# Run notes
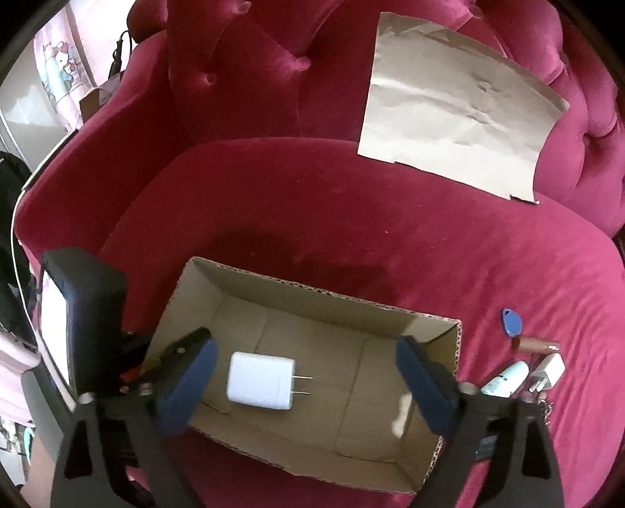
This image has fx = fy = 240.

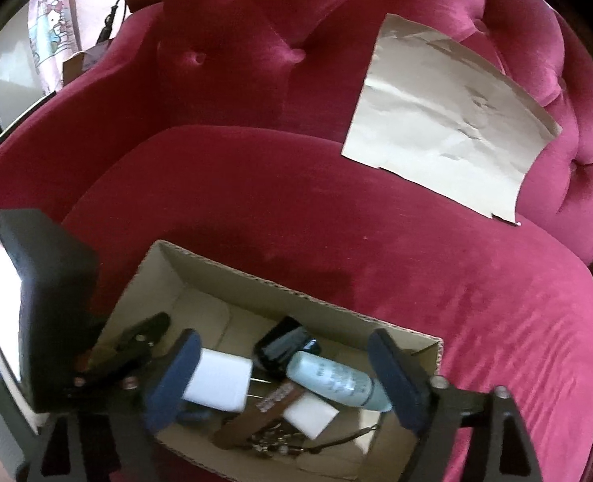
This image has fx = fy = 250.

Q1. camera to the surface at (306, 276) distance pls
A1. 22.5 cm

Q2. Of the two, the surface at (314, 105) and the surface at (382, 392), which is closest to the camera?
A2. the surface at (382, 392)

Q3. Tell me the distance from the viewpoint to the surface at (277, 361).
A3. 14.8 cm

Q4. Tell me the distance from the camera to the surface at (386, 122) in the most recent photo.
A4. 30.8 cm

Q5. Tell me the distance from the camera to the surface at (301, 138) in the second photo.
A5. 36.6 cm

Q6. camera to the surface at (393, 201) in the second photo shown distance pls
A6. 28.5 cm

